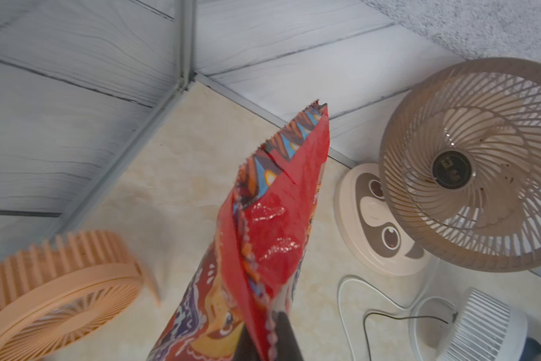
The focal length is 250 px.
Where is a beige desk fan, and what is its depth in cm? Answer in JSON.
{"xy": [489, 165], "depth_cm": 29.7}
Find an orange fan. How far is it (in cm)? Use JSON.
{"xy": [61, 286], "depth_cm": 21.5}
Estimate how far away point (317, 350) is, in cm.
37.6
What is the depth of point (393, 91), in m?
0.434
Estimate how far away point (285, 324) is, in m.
0.079
